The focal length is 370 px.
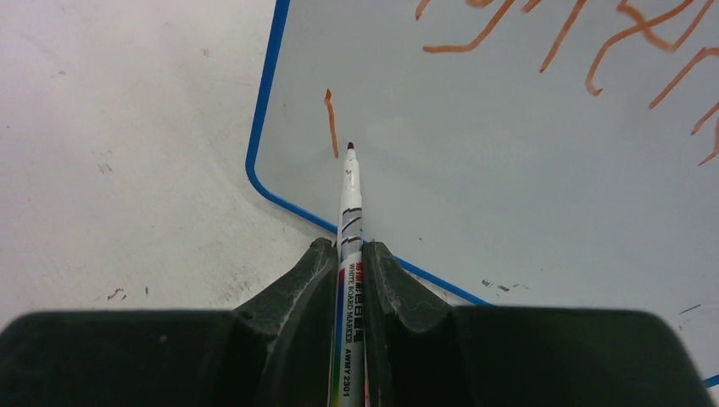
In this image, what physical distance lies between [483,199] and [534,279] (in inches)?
2.33

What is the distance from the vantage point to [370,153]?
189mm

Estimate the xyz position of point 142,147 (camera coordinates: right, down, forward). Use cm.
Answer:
(-14.3, -3.7, 24.4)

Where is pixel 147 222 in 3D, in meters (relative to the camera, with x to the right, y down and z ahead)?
(-0.128, 0.012, 0.224)

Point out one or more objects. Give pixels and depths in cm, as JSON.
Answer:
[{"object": "marker", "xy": [348, 197], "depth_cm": 15.4}]

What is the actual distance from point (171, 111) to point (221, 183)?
0.069m

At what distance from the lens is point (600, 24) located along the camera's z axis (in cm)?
13.1

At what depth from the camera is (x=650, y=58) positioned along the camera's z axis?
13.2cm

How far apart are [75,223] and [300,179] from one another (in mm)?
137

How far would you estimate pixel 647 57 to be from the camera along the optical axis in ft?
0.433

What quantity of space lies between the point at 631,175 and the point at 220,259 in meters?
0.218

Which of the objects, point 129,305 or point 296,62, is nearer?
point 296,62

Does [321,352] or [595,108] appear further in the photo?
[595,108]

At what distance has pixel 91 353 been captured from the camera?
30 mm

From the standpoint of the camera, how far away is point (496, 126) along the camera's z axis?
0.162 m

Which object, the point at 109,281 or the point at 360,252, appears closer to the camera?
the point at 360,252

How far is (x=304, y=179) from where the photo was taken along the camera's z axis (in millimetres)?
211

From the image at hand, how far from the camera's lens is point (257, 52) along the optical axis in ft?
0.989
